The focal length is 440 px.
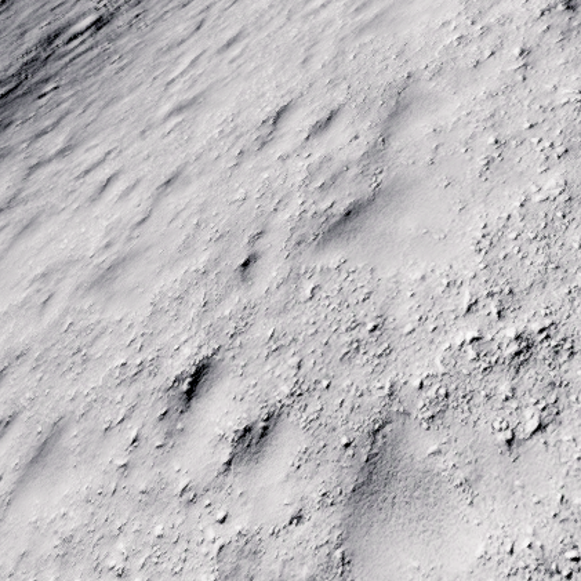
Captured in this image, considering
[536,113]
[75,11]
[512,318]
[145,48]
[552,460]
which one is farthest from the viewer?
[75,11]

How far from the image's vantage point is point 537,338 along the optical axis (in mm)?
3100

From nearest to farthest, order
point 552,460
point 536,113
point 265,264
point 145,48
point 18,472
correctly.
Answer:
point 552,460 → point 536,113 → point 265,264 → point 18,472 → point 145,48

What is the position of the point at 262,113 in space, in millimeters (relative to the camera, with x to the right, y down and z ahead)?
(-439, -2937, 7092)

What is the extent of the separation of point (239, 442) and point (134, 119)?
340 inches

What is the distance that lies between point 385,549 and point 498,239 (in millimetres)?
2506

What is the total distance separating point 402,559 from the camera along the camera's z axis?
9.84 feet

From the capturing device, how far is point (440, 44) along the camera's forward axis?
5460mm

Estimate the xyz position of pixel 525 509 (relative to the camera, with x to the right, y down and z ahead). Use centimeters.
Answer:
(143, 131, 271)

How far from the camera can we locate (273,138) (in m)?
6.51

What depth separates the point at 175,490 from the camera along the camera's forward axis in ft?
13.9

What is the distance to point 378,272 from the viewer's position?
13.9ft

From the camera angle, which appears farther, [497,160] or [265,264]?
[265,264]

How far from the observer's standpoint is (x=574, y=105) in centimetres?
382

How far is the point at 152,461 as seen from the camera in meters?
4.56

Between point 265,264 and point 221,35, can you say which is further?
point 221,35

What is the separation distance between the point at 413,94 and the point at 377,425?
4052 mm

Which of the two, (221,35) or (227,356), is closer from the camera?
(227,356)

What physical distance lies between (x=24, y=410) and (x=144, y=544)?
10.1ft

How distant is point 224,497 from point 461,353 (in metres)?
2.30

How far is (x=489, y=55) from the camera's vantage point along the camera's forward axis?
480 cm

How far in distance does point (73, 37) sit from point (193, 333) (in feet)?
54.7

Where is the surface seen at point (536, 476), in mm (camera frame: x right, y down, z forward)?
(1529, 1140, 2748)
